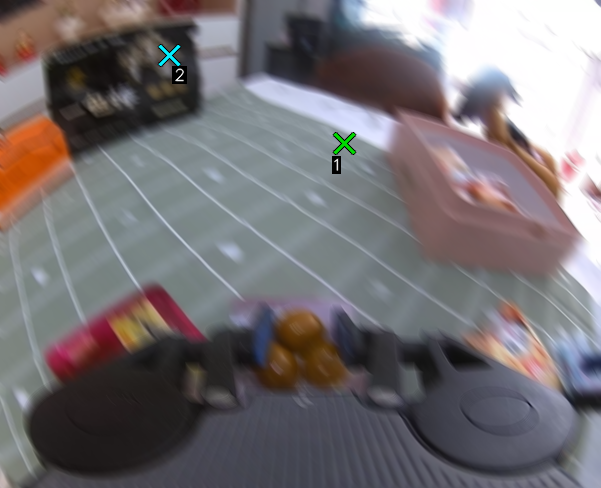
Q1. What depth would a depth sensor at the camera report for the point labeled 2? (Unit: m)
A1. Approximately 0.317 metres

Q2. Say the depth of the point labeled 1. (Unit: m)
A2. Approximately 0.373 metres

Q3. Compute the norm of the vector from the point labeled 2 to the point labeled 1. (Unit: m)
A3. Approximately 0.301 metres

